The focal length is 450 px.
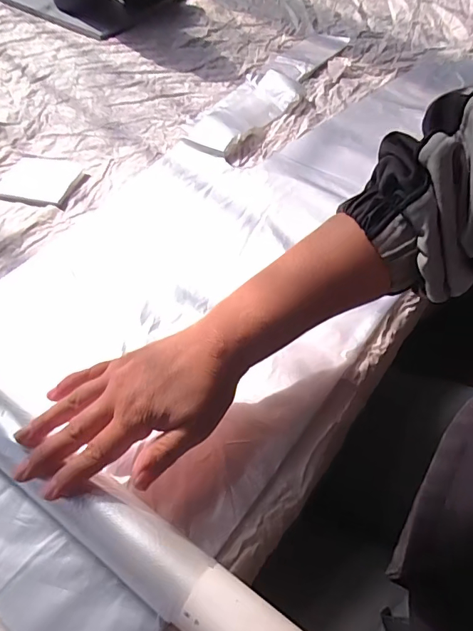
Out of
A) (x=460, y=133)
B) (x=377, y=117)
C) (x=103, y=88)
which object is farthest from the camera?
(x=103, y=88)

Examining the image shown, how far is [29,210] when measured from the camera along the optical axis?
492mm

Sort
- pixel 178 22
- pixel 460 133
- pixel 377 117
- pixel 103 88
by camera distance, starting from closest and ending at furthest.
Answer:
pixel 460 133 → pixel 377 117 → pixel 103 88 → pixel 178 22

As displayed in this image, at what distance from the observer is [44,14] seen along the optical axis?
0.769 m

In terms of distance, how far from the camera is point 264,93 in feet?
1.972

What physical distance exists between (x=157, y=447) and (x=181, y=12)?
77.5 centimetres

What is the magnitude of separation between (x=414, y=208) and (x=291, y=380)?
16.2cm

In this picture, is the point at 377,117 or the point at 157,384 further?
the point at 377,117

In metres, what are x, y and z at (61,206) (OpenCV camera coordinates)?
(-0.190, -0.119, 0.497)

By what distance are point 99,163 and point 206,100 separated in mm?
181

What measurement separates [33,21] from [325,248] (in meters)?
0.748

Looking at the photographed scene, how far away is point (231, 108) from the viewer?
1.910 feet

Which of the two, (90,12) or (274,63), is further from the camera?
(90,12)

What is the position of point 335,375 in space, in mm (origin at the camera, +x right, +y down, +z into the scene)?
(80, 49, 366)

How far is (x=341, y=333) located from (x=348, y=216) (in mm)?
119

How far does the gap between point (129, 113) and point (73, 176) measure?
0.454 feet

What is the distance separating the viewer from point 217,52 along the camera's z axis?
0.689 metres

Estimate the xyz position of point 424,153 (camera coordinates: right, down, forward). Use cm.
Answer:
(11.0, -9.4, 26.6)

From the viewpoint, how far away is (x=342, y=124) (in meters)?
0.565

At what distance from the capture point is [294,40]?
27.65 inches

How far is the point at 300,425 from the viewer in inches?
13.55

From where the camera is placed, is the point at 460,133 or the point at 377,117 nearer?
the point at 460,133

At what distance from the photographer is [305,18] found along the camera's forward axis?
0.747m
